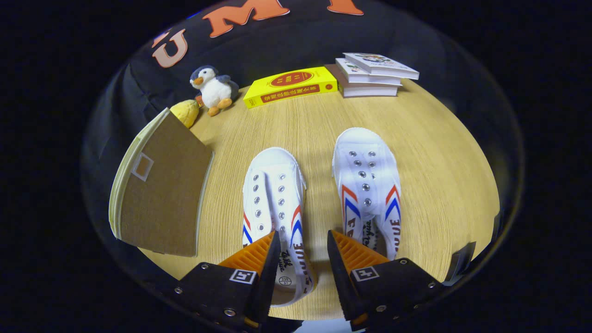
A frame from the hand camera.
For the yellow box at (x=290, y=85) versus point (x=356, y=78), closer to the camera is point (x=356, y=78).
Between the penguin plush at (x=212, y=89) and point (x=229, y=223), the more distant from the lens is the penguin plush at (x=212, y=89).
Measured from the camera, the yellow soft toy at (x=186, y=112) is 400 mm away.
The distance between the lens and point (x=225, y=122) is 408 mm.
